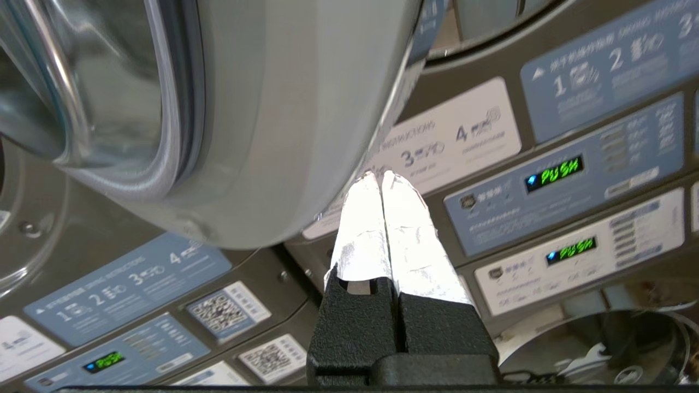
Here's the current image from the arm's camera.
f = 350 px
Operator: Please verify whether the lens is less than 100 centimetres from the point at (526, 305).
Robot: Yes.
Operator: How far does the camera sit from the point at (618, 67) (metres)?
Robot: 0.374 metres.
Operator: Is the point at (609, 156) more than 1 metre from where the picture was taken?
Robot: No.
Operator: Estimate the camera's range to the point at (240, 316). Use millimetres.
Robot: 560 millimetres.
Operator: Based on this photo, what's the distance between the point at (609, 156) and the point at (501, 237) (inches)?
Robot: 6.4 inches.
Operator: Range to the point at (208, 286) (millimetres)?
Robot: 524 millimetres.
